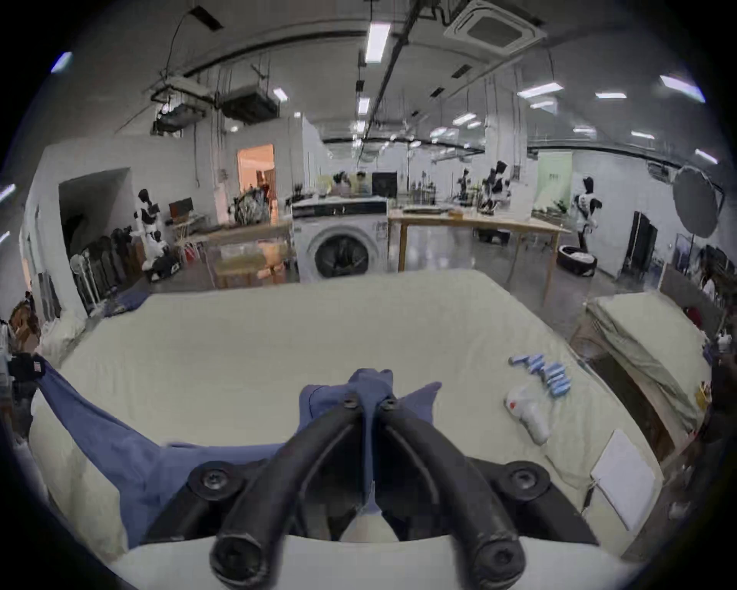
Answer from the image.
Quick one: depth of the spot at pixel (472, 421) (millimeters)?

About 336 millimeters

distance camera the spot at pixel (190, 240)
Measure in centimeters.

About 124.8 centimeters

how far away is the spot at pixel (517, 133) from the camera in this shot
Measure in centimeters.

About 408.7 centimeters

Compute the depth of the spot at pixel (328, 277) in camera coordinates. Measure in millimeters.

About 1458 millimeters

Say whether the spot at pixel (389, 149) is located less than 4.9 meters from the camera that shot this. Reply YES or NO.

NO

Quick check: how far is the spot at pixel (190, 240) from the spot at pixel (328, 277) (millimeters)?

About 1124 millimeters

